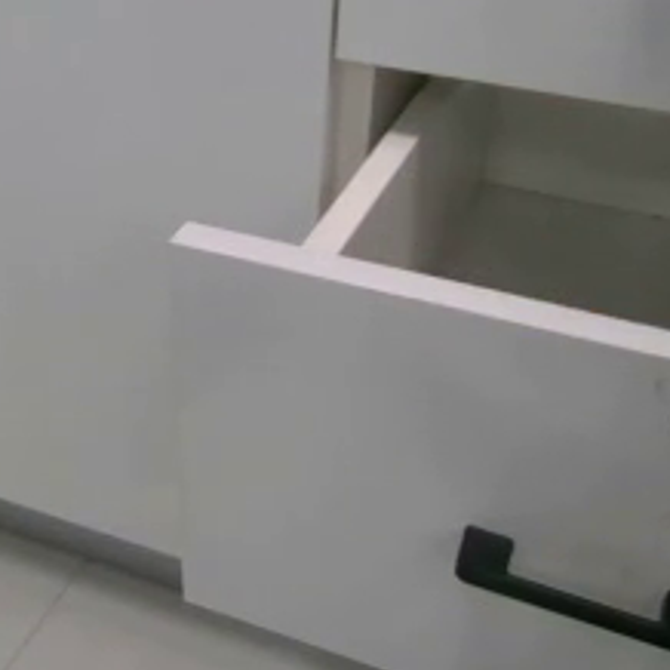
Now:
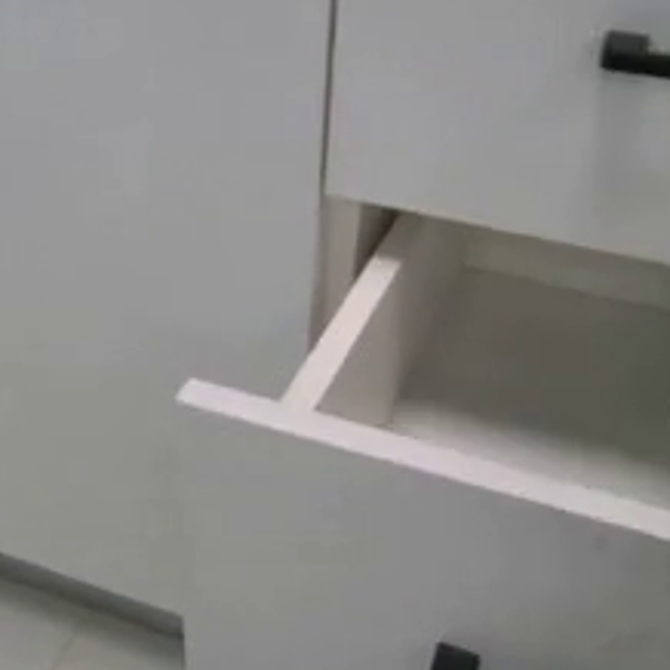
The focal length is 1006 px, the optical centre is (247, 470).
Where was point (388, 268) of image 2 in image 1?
[405, 144]
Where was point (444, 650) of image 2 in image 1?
[473, 534]
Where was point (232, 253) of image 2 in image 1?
[234, 135]
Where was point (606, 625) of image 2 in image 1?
[661, 486]
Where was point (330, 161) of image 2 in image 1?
[341, 20]
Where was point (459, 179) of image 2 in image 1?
[484, 32]
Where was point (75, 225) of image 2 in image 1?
[64, 112]
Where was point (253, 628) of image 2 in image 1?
[257, 520]
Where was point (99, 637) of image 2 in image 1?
[94, 587]
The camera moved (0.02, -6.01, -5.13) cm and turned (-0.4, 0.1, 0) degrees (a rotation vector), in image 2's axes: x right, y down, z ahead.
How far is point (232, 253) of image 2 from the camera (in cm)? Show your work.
Same point in image 1: (234, 135)
Lens distortion: small
Corrected for the turn = (234, 135) rotated by (0.4, -0.1, 0) degrees = (232, 127)
Disparity in y = 127 − 253 = -126 px
Pixels from centre = 127 − 470 = -343 px
Depth = (focal length × move down − pixels from centre × move ahead) / disparity = (1006 × (-6.01) − (-343) × (-5.13)) / (-126) = (-6046.06 − 1759.59) / (-126) = -7805.65 / (-126) = 61.9 cm
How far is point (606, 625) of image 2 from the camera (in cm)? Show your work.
Same point in image 1: (661, 486)
Lens distortion: small
Corrected for the turn = (661, 486) rotated by (0.4, -0.1, 0) degrees = (659, 479)
Disparity in y = 479 − 625 = -146 px
Pixels from centre = 479 − 470 = 9 px
Depth = (focal length × move down − pixels from centre × move ahead) / disparity = (1006 × (-6.01) − 9 × (-5.13)) / (-146) = (-6046.06 − (-46.17)) / (-146) = -5999.89 / (-146) = 41.1 cm
